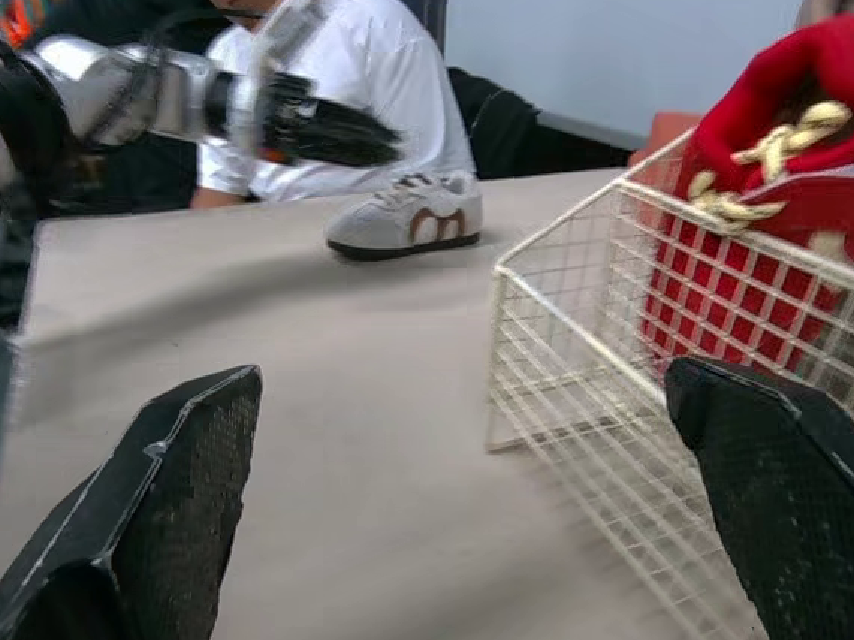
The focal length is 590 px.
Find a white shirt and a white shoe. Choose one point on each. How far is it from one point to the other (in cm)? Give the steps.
White shirt: pixel (370, 60), depth ≈ 90.3 cm
White shoe: pixel (424, 214), depth ≈ 51.9 cm
Difference across the image ≈ 32.0 cm
Depth difference = 90.3 − 51.9 = 38.4 cm
Distance = √(difference across the image² + depth difference²) = √(32.0² + 38.4²) = 50.0 cm
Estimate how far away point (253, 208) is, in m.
0.638
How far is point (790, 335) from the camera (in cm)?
21.0
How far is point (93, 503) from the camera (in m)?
0.061
